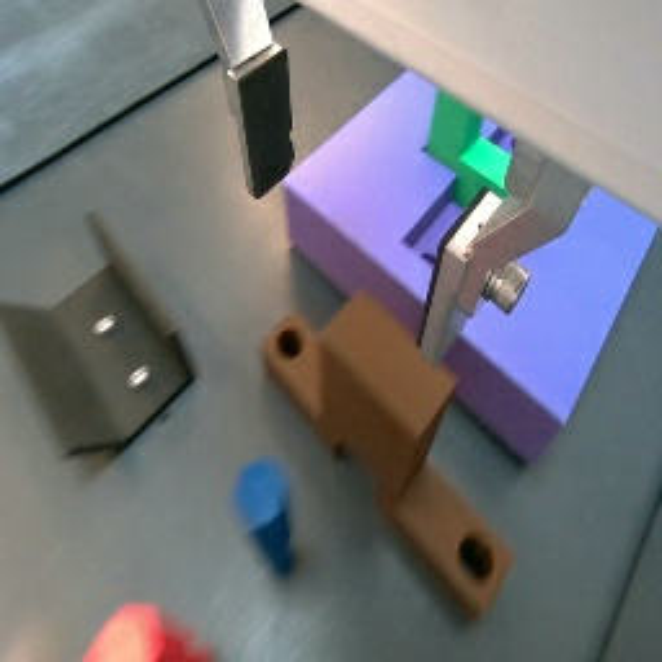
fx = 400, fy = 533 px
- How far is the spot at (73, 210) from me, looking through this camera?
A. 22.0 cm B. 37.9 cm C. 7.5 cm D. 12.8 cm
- B. 37.9 cm
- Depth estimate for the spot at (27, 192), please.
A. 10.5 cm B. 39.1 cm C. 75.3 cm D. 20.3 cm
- B. 39.1 cm
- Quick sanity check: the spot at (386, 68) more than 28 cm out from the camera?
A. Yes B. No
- A. Yes
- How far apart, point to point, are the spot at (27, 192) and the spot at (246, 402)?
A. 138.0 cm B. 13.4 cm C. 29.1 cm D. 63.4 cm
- C. 29.1 cm
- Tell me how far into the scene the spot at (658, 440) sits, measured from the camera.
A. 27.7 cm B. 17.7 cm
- A. 27.7 cm
